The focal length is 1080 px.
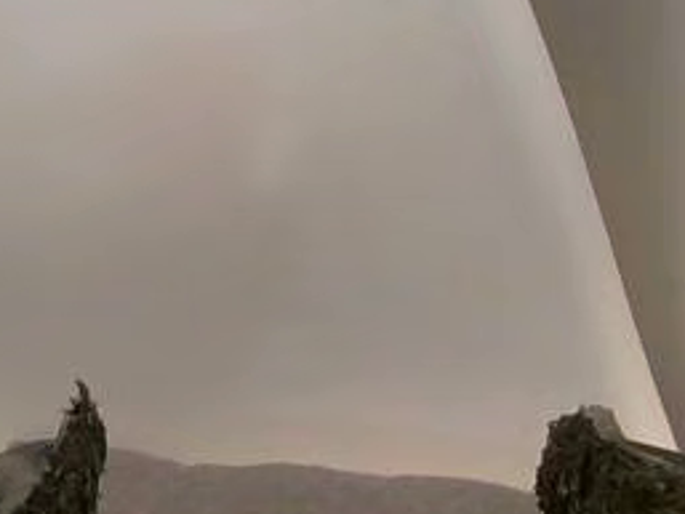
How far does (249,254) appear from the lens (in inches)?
17.45

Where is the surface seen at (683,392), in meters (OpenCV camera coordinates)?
(0.134, 0.054, 0.443)

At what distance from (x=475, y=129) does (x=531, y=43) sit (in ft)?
0.116

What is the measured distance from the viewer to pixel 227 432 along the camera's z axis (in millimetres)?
479

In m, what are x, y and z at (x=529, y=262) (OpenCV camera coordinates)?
(0.071, 0.003, 0.430)

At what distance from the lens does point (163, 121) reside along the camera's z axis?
0.418 metres

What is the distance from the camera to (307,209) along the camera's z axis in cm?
43.2

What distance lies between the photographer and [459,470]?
1.533ft

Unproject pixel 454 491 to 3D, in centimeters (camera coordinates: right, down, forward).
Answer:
(4.6, 9.6, 44.6)

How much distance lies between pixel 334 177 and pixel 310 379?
0.305ft

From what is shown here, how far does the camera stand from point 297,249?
0.440 m

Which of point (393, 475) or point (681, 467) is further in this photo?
point (393, 475)

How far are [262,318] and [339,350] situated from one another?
3.5 cm

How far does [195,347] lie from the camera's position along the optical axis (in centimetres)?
46.4

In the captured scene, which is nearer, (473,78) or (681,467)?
(681,467)

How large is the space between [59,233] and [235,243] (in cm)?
7.2

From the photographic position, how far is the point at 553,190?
1.393 feet

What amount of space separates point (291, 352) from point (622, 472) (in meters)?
0.372

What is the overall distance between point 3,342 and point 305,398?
5.22 inches

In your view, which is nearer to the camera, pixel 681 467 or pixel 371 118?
pixel 681 467

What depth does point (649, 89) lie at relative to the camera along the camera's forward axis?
0.426 m
